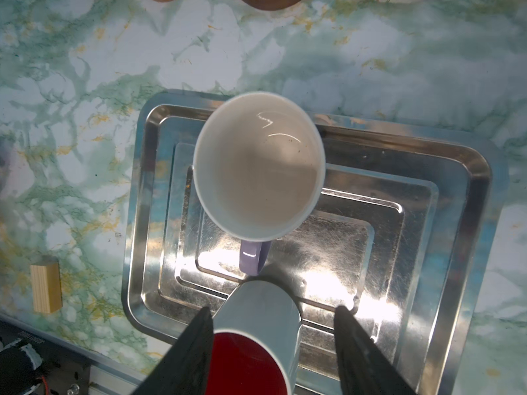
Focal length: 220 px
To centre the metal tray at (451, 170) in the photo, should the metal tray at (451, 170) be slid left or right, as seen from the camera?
left
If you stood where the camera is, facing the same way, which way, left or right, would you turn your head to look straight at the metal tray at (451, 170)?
right
